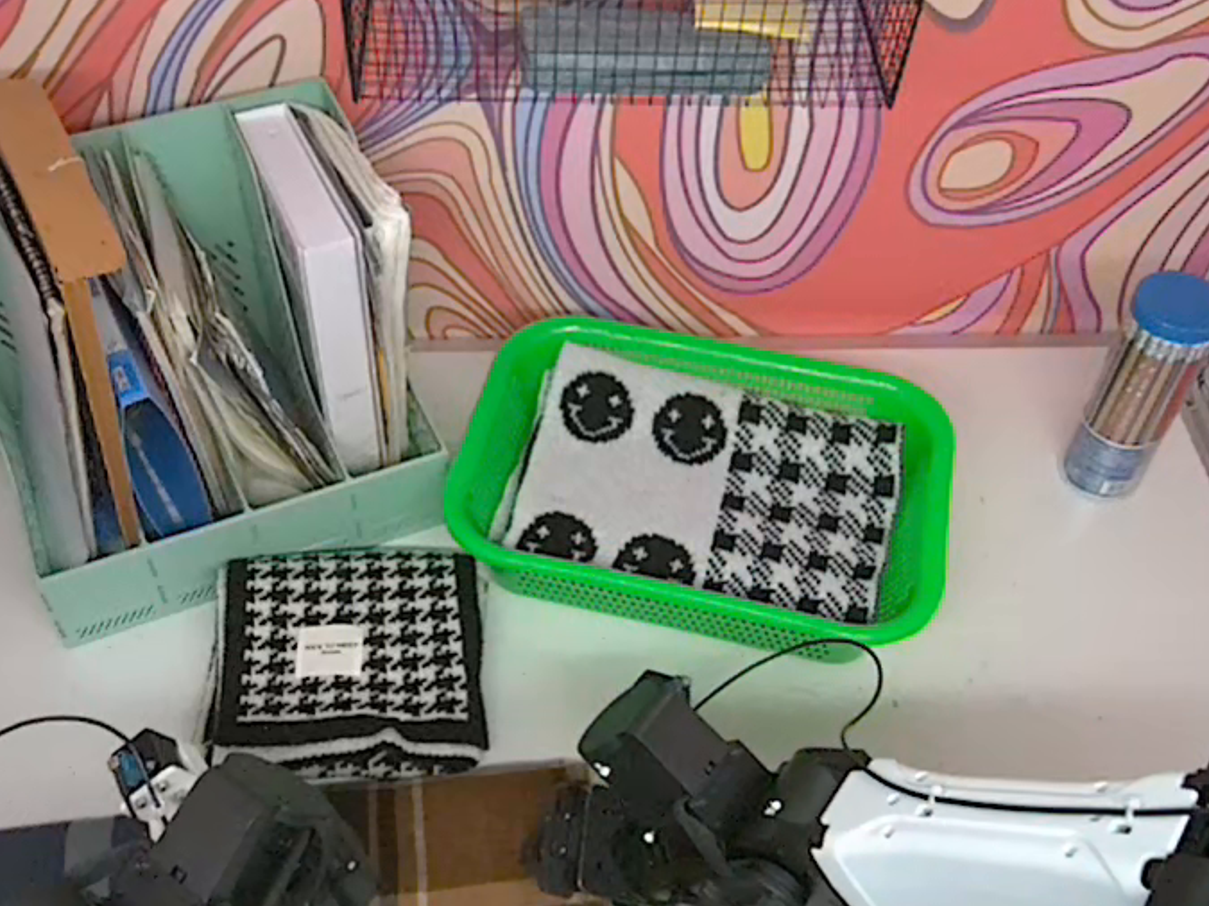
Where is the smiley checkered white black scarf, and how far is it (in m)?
(649, 470), 1.080 m
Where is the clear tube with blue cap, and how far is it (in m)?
(1177, 319), 0.981 m
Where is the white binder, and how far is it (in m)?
(319, 208), 0.953 m
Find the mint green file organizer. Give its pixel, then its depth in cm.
(196, 337), 92.8 cm
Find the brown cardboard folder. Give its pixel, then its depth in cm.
(86, 251), 81.4 cm
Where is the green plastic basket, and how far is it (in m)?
(753, 489), 1.057 m
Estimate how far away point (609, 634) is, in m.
1.022
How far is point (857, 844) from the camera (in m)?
0.606
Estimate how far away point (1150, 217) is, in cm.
116.3
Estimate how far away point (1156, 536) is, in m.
1.107
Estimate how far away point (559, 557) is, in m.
0.987
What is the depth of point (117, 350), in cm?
91.4
